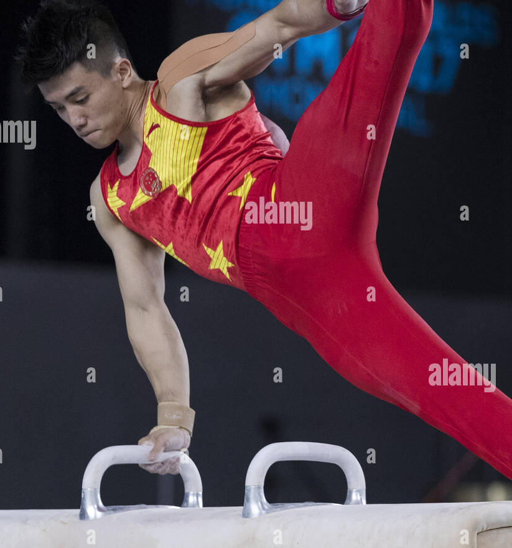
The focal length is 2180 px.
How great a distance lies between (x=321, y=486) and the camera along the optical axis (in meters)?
12.0

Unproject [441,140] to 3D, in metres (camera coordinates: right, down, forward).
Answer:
(1.05, -0.76, 12.32)

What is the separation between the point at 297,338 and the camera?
12216mm

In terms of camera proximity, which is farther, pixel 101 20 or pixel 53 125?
pixel 53 125

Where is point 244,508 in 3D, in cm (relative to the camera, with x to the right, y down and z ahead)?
(-3, 60, 558)

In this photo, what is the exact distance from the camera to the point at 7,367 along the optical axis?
1138 cm

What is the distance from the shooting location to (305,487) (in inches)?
470

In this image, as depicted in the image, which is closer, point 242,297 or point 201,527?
point 201,527

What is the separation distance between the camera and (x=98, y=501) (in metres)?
6.03

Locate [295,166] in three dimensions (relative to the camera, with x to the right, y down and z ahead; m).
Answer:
(0.12, -0.32, 6.57)

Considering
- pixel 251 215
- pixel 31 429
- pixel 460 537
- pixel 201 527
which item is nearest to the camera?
pixel 460 537

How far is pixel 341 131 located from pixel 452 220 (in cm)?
608

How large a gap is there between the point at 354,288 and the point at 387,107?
22.1 inches

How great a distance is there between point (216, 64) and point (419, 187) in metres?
5.37

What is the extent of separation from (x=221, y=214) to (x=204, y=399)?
4.82m

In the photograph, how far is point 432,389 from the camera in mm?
6102

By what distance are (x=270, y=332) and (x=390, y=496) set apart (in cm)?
117

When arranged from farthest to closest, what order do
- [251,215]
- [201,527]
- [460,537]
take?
[251,215] → [201,527] → [460,537]

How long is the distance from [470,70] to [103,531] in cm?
688

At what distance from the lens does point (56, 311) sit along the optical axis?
11.6m

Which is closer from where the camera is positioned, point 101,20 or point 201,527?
point 201,527

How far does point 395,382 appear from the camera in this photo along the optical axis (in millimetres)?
6259

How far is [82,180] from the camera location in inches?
452
